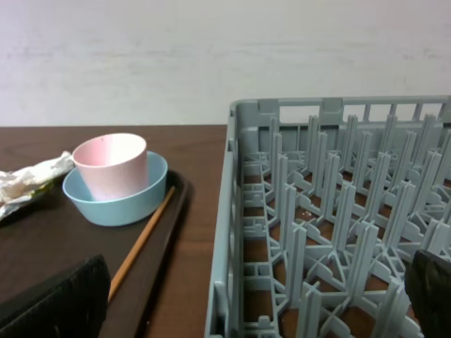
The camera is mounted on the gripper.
Prompt: Quick one: is the wooden chopstick at <144, 236> leftward of the tool tip? (yes/no)
Response: Yes

Prompt: How far in front of the tool tip does the wooden chopstick at <144, 236> sit along the gripper's pointing direction, ignoring sideways offset (centimetres)? Just the number.
Response: 19.8

